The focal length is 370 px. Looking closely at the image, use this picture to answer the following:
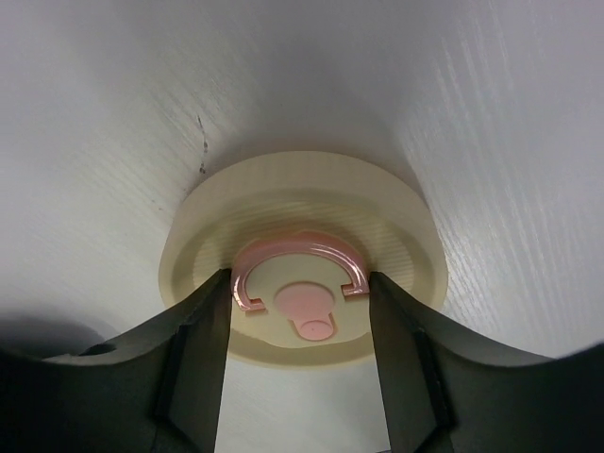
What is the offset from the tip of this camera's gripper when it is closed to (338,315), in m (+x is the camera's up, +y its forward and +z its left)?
(-0.016, 0.006, -0.015)

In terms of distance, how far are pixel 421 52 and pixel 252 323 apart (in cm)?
12.2

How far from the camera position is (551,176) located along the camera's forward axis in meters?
0.136

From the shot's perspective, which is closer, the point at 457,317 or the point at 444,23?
the point at 444,23

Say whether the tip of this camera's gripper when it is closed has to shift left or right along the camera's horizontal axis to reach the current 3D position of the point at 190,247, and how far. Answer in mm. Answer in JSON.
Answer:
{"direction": "left", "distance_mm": 40}

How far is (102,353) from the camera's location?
0.069 m

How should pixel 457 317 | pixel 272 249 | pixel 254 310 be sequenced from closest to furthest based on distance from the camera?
pixel 272 249 → pixel 254 310 → pixel 457 317

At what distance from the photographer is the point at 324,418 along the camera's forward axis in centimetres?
27.8

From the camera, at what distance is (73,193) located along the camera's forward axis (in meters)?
0.147

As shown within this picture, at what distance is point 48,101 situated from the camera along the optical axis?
0.401 feet

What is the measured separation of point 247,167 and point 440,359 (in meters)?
0.085

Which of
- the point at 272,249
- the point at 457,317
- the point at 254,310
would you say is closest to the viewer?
the point at 272,249

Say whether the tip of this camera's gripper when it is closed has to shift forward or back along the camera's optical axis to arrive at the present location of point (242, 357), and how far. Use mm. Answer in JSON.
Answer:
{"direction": "forward", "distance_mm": 23}

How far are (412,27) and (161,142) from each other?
0.297 ft

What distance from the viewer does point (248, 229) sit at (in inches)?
5.05

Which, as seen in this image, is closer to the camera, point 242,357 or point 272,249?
point 272,249

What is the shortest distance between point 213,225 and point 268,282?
32 mm

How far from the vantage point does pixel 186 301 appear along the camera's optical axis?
10.8cm

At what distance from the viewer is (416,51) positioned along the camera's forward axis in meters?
0.110

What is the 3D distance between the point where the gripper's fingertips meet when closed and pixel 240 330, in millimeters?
42

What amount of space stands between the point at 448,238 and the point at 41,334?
0.230 metres

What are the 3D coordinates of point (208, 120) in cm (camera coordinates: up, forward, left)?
(3.8, 12.6, 3.3)

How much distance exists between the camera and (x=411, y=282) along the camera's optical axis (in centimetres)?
14.8

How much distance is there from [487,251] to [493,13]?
3.78 inches

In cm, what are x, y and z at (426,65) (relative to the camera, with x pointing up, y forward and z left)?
(5.1, 11.2, -3.7)

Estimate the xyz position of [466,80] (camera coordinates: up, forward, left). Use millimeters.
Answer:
(47, 115, -50)

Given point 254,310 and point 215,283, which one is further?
point 254,310
